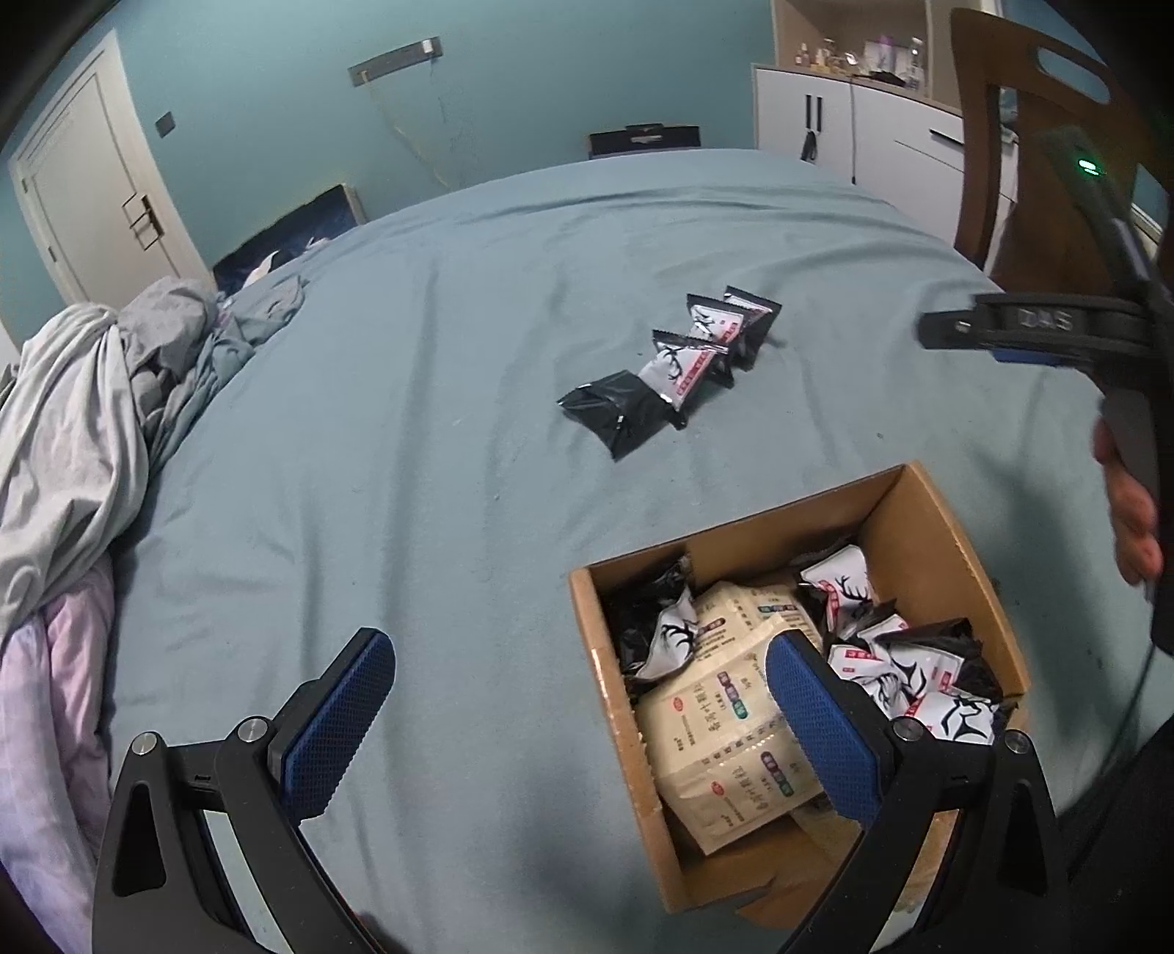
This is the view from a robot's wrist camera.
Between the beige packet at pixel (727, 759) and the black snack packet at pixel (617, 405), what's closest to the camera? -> The beige packet is closer to the camera.
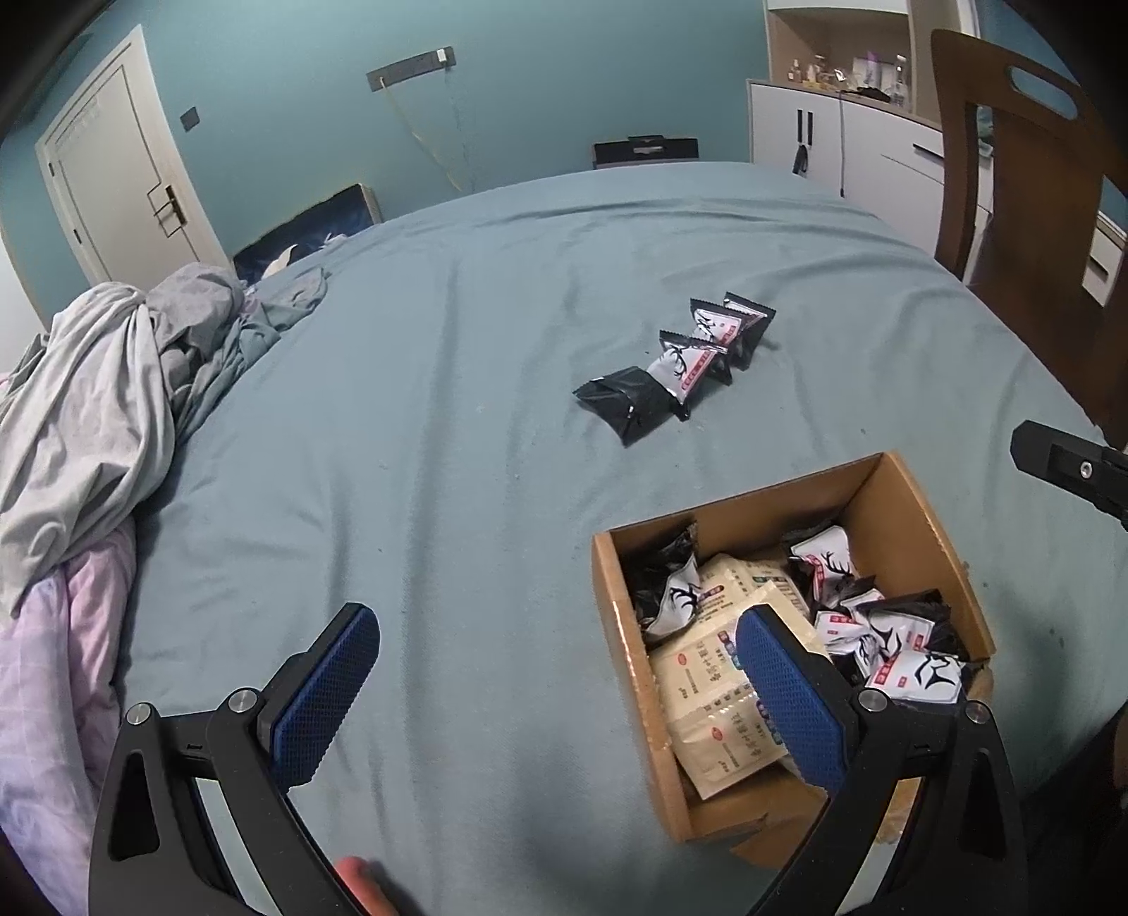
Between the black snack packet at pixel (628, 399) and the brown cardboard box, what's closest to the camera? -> The brown cardboard box is closer to the camera.
